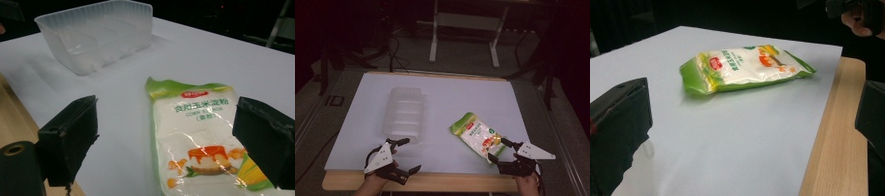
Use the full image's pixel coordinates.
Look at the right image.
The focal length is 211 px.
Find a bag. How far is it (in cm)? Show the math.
Pixel: (747, 67)
Endpoints: (682, 77), (800, 59)
Size in pixels = √((800 − 682)² + (77 − 59)²) = 119 px
True size ≈ 22.1 cm
Distance = focal length × true size / size in pixels = 211 × 22.1 / 119 = 39.2 cm
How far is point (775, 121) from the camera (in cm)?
27.7
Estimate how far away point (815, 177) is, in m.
0.22
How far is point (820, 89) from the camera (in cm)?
34.5
